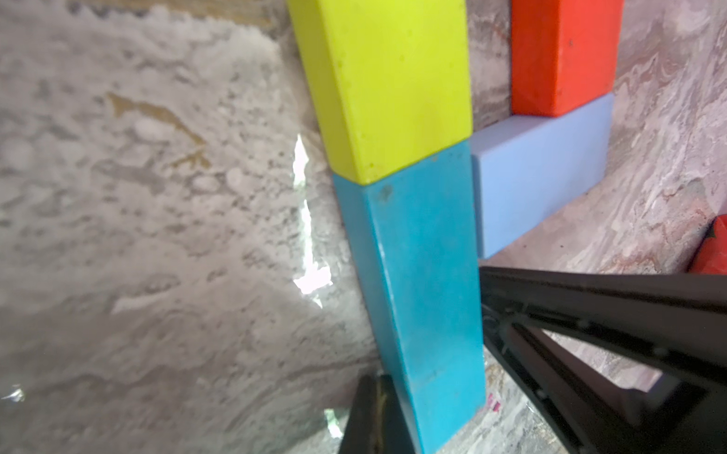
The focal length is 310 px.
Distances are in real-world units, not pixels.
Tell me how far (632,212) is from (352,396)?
17.6 cm

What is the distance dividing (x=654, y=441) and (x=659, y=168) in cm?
14.6

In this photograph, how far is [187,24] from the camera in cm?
5.0

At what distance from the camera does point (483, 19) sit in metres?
0.078

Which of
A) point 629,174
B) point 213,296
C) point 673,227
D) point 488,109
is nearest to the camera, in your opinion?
point 213,296

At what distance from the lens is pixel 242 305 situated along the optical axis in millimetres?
69

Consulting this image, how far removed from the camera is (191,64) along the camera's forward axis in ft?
0.169

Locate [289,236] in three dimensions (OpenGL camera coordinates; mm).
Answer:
(-16, -2, -70)

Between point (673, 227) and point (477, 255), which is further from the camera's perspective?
point (673, 227)

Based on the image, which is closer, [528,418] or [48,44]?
[48,44]

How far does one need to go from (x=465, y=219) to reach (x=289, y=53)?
0.051 m

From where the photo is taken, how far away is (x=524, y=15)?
0.077m

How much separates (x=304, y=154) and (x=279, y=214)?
0.013 metres

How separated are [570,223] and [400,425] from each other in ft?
0.362

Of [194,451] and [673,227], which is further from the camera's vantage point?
[673,227]

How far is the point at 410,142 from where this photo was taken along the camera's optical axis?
0.060 meters

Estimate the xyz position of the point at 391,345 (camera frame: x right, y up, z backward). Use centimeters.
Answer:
(0.7, -2.9, -8.2)

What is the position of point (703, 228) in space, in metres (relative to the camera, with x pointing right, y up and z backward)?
(0.293, -0.001, -0.257)

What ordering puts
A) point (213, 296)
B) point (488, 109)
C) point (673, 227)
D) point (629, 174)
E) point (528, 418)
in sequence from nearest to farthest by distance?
point (213, 296) → point (488, 109) → point (629, 174) → point (528, 418) → point (673, 227)

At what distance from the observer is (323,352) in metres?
0.085

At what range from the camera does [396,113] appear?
0.056m

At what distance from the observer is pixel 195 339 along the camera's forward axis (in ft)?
0.219

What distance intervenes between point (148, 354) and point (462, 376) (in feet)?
0.265
